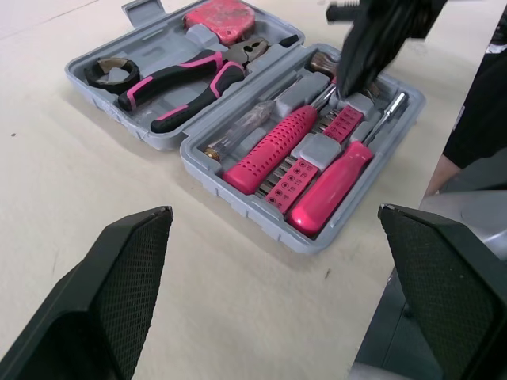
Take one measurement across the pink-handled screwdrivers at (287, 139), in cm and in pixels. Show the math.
Real size ≈ 2.1 cm
Edges: (275, 127), (294, 146)
Size in the image = √((294 − 275)² + (146 − 127)²) = 27 px
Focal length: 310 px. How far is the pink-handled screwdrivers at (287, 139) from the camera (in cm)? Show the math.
Depth = focal length × real size ÷ size in the image = 310 × 2.1 ÷ 27 = 24.1 cm
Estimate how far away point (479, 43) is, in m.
0.38
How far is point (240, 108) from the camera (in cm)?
24.4
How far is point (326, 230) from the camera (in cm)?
19.0
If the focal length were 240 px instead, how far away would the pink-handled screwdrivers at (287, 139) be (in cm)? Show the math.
Depth = focal length × real size ÷ size in the image = 240 × 2.1 ÷ 27 = 18.7 cm
